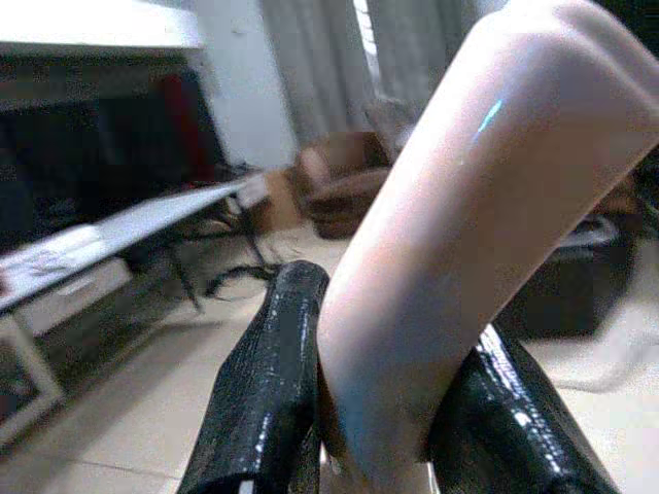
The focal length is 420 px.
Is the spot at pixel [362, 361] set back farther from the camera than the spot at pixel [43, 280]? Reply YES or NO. NO
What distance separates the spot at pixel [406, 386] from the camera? 2.4 inches
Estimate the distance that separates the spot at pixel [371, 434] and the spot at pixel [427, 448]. 0.5 inches
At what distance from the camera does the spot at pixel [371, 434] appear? 2.5 inches
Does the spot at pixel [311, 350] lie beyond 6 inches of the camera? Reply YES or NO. NO
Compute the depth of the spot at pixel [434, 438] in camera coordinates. 2.7 inches
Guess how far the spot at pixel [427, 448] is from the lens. 2.7 inches
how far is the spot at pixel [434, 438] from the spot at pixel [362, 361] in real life 0.8 inches
